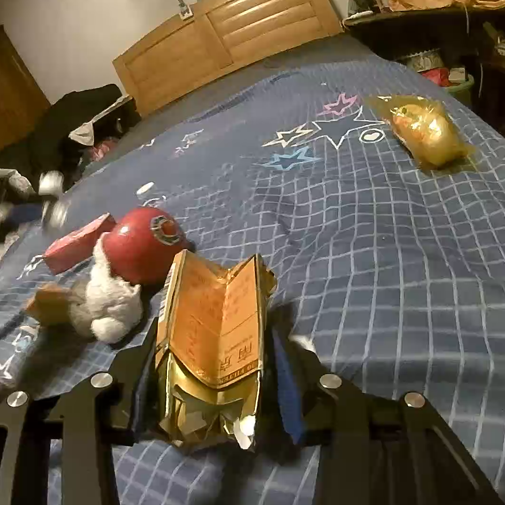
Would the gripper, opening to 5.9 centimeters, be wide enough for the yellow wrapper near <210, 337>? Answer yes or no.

Yes.

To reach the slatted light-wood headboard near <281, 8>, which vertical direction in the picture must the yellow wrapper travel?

up

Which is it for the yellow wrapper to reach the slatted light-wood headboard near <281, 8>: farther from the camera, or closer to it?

farther

